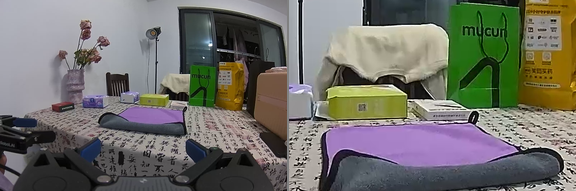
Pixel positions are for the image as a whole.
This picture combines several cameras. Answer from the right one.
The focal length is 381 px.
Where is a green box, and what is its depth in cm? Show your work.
Position in the image: (367, 102)
Endpoints: (326, 104), (407, 101)
Apparent span = √((407 - 326)² + (104 - 101)²) = 81 px
Actual span ≈ 16.9 cm
Distance = focal length × actual span / apparent span = 381 × 16.9 / 81 = 79.5 cm
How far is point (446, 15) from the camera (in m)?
2.430
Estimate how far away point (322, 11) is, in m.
2.125
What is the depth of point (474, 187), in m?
0.424
